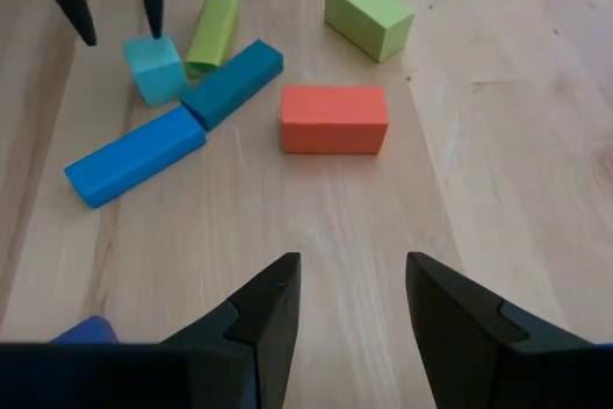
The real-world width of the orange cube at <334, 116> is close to 39 mm.
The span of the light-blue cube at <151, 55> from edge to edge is 28 mm.
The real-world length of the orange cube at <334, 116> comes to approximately 59 mm.
